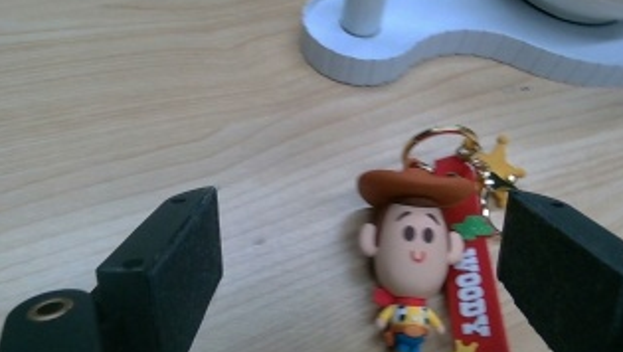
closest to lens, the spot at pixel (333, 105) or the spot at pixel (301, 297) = spot at pixel (301, 297)
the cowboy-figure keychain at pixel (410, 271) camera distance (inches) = 7
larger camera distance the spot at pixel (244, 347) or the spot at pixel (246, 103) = spot at pixel (246, 103)
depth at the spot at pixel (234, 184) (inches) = 9
